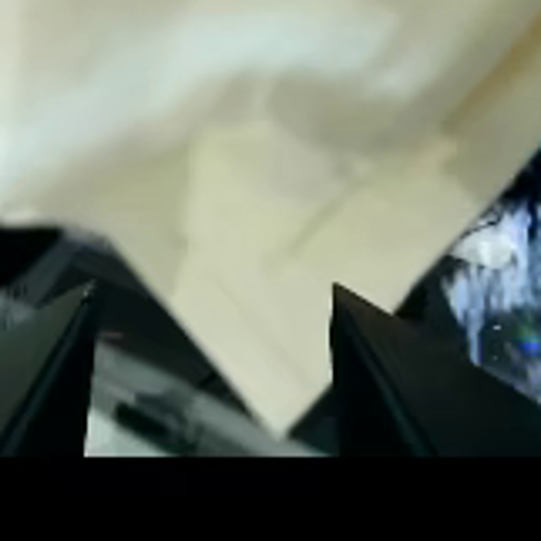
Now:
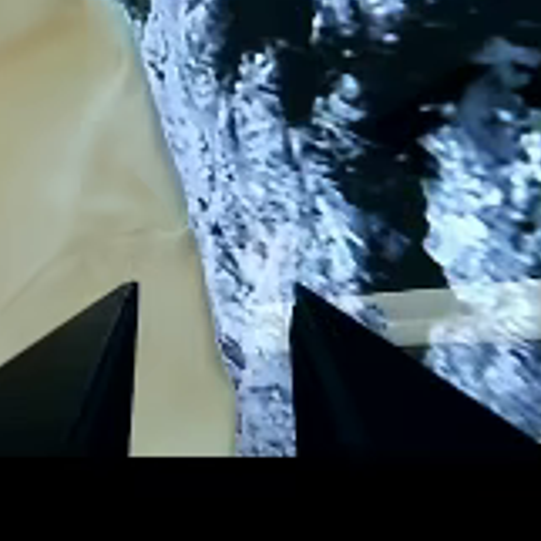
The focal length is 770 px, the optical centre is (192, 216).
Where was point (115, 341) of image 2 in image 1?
on the gripper
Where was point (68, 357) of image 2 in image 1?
on the gripper
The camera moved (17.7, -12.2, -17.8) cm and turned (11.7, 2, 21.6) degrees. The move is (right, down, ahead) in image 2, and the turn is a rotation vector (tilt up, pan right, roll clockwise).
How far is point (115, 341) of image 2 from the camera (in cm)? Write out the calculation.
Same point in image 1: it moves with the camera, so can't triangulate
Depth ≈ 14.2 cm
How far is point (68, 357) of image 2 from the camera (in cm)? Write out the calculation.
Same point in image 1: it moves with the camera, so can't triangulate
Depth ≈ 12.9 cm
